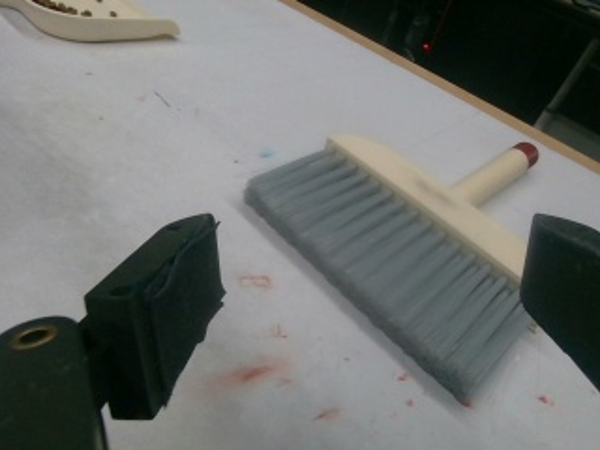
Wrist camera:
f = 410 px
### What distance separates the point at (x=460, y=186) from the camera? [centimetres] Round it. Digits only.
26

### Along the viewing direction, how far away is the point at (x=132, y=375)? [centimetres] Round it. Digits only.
7

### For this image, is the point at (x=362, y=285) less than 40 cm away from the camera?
Yep.

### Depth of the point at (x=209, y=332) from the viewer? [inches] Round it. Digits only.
6

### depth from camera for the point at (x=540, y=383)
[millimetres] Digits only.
172

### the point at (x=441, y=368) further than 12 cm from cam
Yep.

